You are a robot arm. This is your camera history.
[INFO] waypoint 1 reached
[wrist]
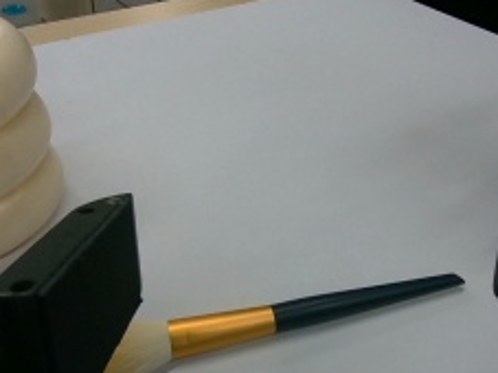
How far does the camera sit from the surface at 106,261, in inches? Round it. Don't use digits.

three inches

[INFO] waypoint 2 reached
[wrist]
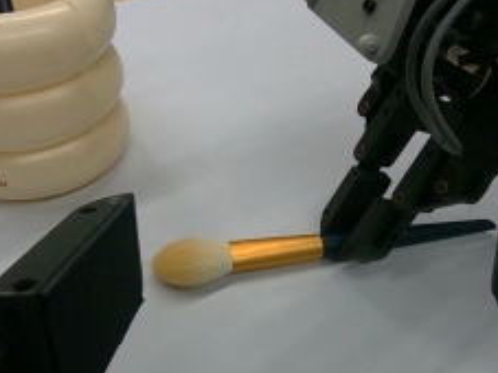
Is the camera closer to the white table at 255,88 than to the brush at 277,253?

no

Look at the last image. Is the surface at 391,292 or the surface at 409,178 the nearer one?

the surface at 409,178

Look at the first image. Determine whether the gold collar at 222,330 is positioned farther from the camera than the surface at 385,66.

no

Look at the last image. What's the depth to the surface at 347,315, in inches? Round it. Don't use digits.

nine inches

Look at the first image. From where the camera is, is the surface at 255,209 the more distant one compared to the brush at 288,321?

yes

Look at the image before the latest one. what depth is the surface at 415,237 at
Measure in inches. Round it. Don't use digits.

eleven inches

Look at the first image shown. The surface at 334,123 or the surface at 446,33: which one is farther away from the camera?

the surface at 446,33

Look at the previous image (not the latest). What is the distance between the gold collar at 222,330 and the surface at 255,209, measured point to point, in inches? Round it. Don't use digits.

four inches

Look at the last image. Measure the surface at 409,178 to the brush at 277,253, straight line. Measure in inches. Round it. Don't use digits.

three inches

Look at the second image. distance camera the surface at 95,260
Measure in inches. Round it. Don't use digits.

three inches

